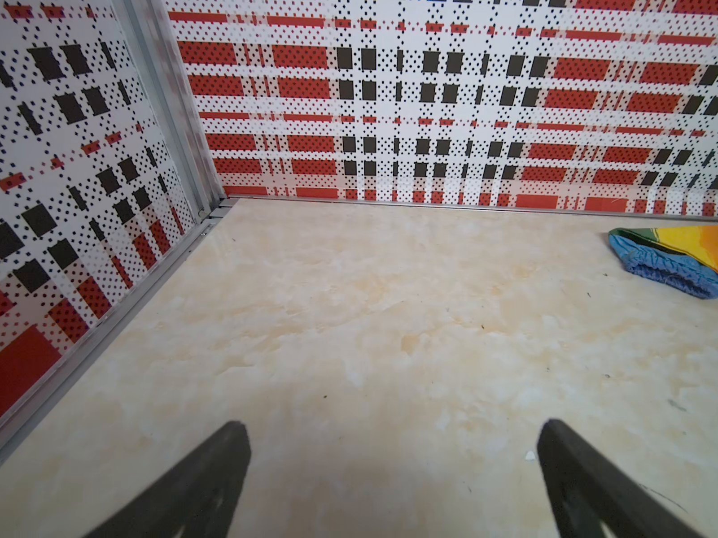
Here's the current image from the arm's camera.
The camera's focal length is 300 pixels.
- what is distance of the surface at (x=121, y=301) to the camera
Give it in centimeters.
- 38.8 cm
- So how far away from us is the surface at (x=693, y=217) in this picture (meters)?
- 0.435 m
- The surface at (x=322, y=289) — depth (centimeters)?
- 31.6 cm
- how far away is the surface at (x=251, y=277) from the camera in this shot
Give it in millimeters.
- 335 mm
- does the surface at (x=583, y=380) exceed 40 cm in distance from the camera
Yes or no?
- No
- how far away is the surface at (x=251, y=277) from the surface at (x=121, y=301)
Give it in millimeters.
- 174 mm
